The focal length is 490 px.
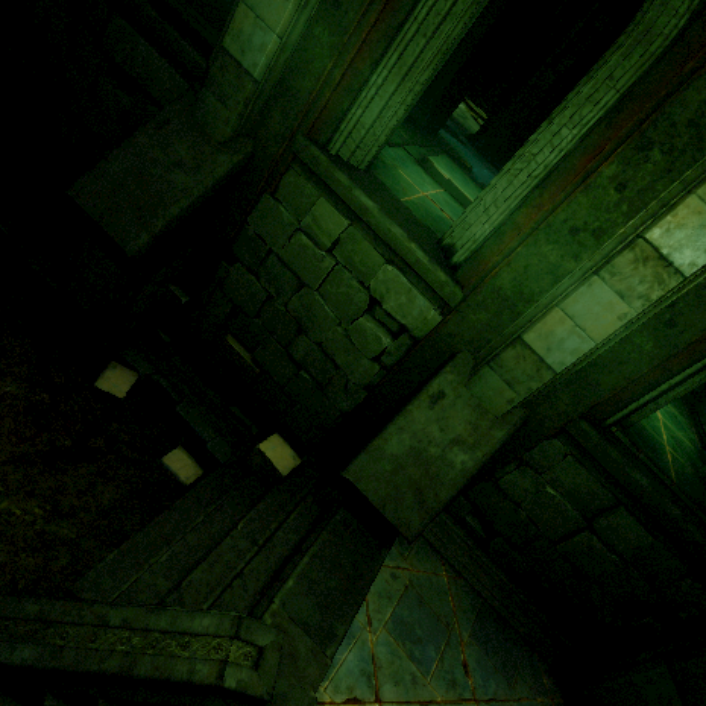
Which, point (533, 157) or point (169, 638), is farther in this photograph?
point (533, 157)

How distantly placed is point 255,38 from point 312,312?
269 cm

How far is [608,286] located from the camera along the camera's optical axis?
4.03 metres

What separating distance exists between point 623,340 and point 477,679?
3632 millimetres

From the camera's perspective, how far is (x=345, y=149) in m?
5.27

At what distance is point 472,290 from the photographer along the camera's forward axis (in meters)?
4.77

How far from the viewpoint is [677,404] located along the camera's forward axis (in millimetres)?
7352

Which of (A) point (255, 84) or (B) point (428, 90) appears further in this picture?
(B) point (428, 90)

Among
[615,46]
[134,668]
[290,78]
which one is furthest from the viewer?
[290,78]

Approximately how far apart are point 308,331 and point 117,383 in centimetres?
254

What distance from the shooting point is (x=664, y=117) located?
3666 millimetres

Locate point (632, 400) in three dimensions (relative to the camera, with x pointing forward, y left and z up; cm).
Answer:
(462, -266, -45)

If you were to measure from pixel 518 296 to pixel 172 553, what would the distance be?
4.09m

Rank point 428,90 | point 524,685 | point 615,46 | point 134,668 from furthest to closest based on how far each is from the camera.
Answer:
1. point 428,90
2. point 524,685
3. point 615,46
4. point 134,668

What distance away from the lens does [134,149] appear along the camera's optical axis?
5057 millimetres

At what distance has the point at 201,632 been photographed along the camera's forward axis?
3.62m

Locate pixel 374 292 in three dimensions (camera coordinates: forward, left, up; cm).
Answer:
(524, -23, 65)

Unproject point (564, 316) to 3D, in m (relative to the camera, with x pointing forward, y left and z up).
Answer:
(4.26, -1.85, 0.32)

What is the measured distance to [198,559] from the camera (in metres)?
4.70

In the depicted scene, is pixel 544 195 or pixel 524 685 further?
pixel 524 685

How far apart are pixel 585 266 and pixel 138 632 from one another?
4.67 meters

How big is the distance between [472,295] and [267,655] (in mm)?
3557

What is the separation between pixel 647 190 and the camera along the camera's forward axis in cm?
386
